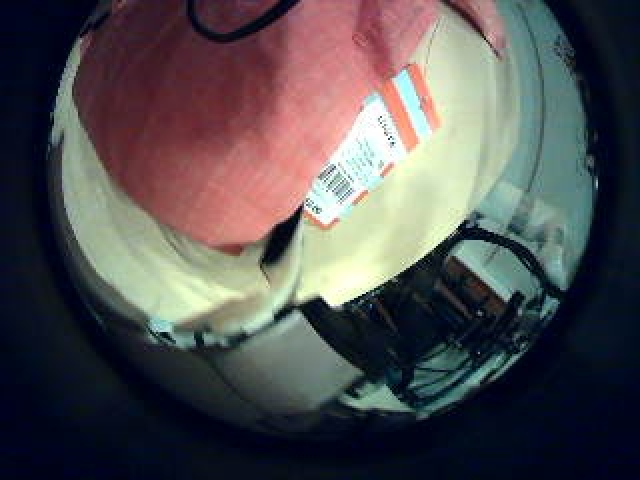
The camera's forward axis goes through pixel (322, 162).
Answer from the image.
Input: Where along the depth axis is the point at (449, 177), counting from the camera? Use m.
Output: About 0.104 meters from the camera.
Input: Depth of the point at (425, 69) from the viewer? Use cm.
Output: Close to 6.5 centimeters.
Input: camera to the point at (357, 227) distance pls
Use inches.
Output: Around 3.2 inches.
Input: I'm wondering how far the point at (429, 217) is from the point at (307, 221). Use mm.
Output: They're about 112 millimeters apart.
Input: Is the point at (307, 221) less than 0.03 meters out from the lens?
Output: No.
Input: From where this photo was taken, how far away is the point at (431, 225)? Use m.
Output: About 0.119 meters from the camera.
